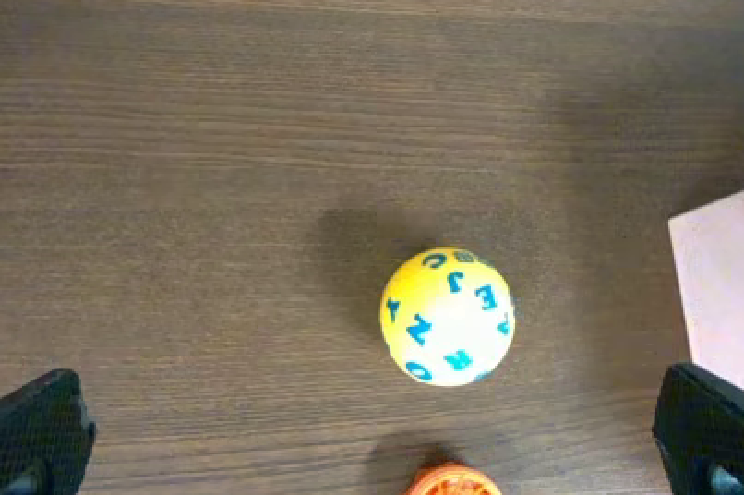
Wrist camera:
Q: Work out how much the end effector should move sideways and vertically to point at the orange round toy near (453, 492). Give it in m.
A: 0.036 metres right; 0.186 metres down
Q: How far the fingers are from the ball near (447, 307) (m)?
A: 0.179 metres
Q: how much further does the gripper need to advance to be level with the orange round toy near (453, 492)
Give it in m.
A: 0.123 metres
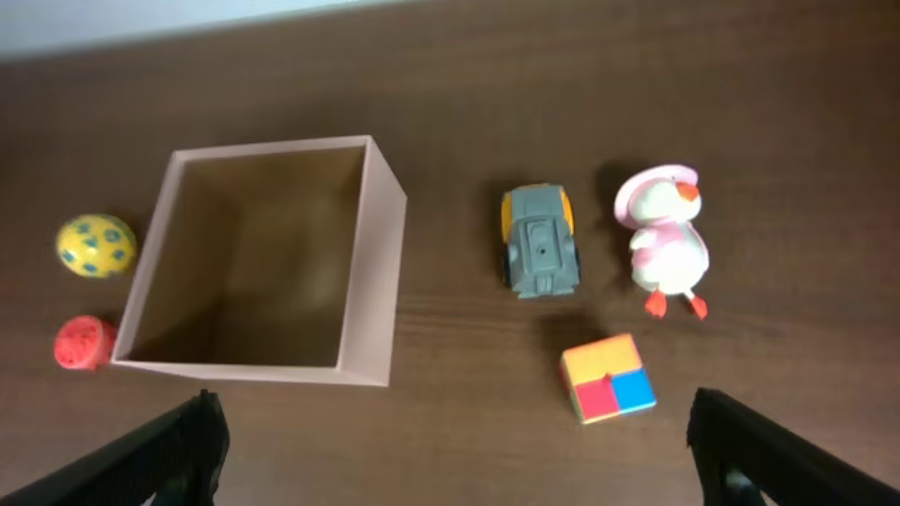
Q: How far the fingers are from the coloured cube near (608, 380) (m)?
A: 0.253 metres
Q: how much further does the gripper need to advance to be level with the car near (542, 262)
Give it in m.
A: 0.232 metres
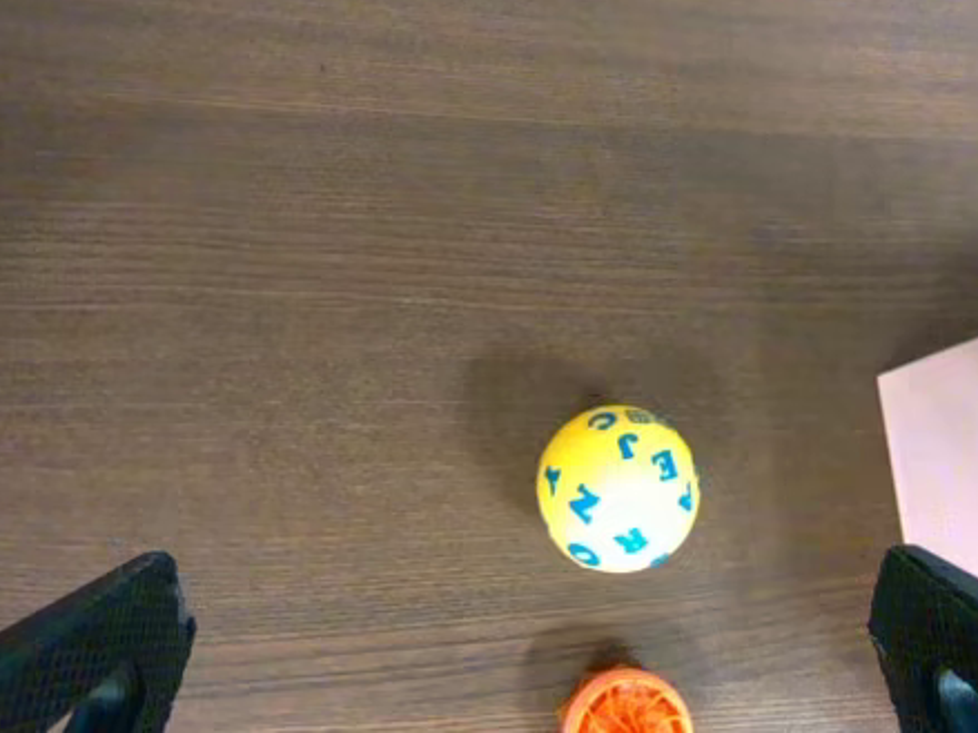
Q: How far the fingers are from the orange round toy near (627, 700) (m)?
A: 0.227 metres
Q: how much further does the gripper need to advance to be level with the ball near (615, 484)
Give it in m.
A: 0.148 metres
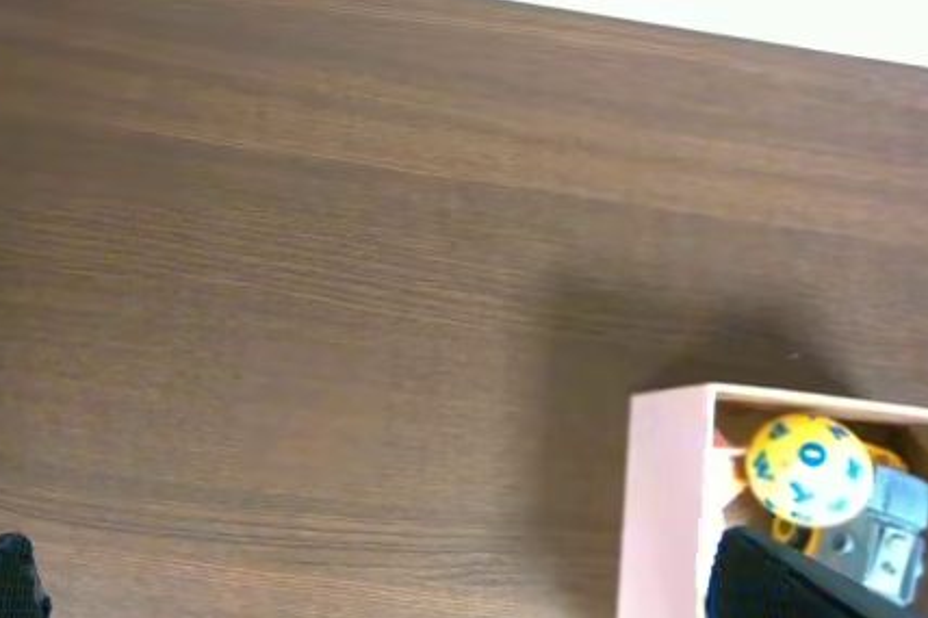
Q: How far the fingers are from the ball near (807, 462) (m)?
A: 0.387 metres
